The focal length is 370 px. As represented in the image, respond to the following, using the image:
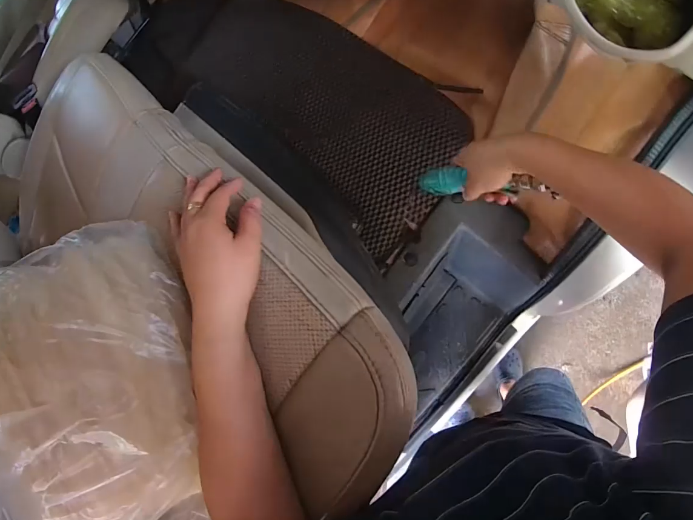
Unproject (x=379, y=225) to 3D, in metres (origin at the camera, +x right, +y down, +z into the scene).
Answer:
(0.059, -0.063, 0.670)

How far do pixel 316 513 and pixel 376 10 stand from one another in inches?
33.00

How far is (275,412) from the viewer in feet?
0.96

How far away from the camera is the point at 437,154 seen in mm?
674

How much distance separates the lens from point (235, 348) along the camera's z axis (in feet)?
0.86

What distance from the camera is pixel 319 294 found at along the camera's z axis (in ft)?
0.94

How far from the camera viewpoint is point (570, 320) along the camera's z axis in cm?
111.7

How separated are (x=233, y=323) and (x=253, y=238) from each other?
68 millimetres

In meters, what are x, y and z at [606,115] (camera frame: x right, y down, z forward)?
(0.334, -0.196, 0.376)

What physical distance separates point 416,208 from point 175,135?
0.43 meters

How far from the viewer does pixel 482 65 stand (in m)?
0.61

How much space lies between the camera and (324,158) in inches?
27.18

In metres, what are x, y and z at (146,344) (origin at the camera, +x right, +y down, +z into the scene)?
(-0.160, 0.064, 0.257)

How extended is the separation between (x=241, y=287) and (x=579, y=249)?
486 millimetres

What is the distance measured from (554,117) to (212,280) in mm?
470

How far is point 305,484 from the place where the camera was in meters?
0.28

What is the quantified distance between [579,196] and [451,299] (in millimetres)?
562

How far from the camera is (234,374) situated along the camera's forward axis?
10.13 inches
